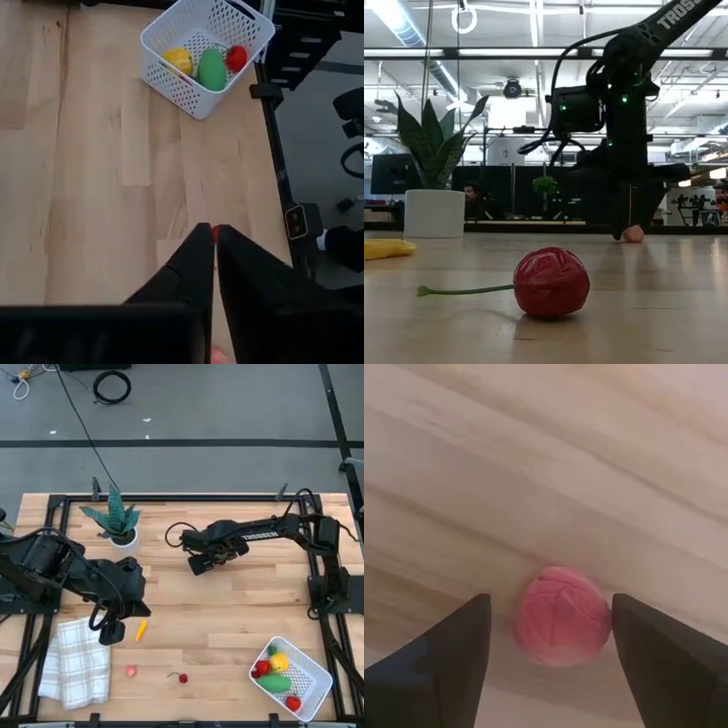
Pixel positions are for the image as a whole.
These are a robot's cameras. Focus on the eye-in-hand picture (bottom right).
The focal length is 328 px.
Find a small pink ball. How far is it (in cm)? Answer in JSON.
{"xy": [560, 616], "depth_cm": 10.9}
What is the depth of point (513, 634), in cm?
12.1
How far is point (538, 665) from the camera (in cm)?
12.6
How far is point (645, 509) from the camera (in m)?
0.120
